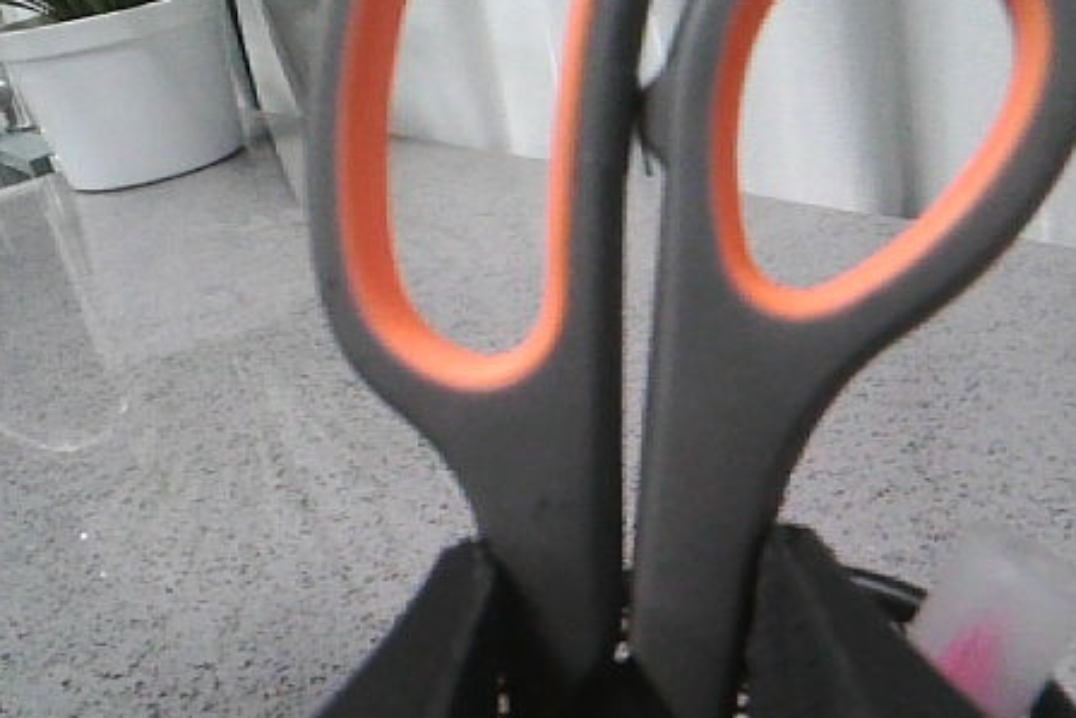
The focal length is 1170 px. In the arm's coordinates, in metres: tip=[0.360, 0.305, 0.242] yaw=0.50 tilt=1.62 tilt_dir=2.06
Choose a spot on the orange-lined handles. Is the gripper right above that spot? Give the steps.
Orange-lined handles: at (572, 356)
Going straight down, the gripper lands at: (638, 625)
Error right in the picture: about 0.000 m
Error up in the picture: about -0.012 m, ignoring height (the point only appears above the landing spot because of the viewpoint)
Picture right, in the arm's axes = (cos(yaw), sin(yaw)) = (cos(0.50), sin(0.50)) = (0.878, 0.479)
Picture up, in the arm's axes = (-sin(yaw), cos(yaw)) = (-0.479, 0.878)
Move = error right * picture right + error up * picture up = 0.000 * (0.878, 0.479) + (-0.012) * (-0.479, 0.878) = (0.006, -0.011) m
Target = tip + move = (0.360, 0.305) + (0.006, -0.011) = (0.366, 0.294) m
Distance to move = sqrt(0.006^2 + (-0.011)^2) = 0.013 m
Lined up (within 0.02 m)? 0.013 < 0.02, so yes
